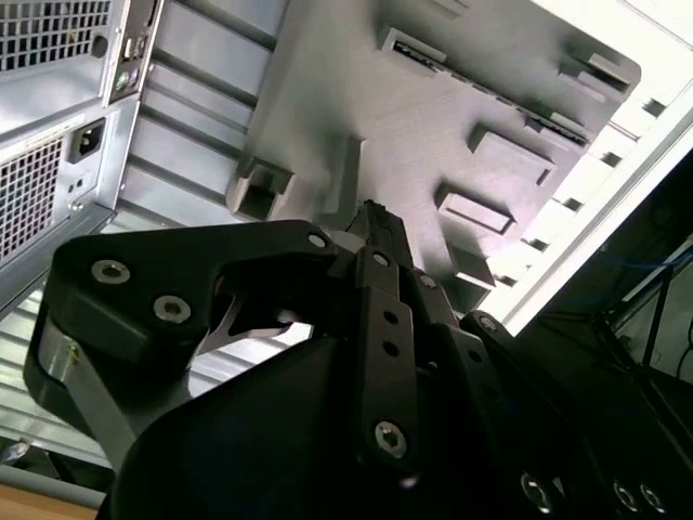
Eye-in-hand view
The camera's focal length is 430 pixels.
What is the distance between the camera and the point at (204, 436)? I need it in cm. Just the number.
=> 6.1
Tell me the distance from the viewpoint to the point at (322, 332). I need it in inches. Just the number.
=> 4.5
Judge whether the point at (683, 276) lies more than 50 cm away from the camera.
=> Yes
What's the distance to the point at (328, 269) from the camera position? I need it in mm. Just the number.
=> 123
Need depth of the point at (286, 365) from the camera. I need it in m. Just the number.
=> 0.080
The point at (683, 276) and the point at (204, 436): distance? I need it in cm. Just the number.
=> 147.4
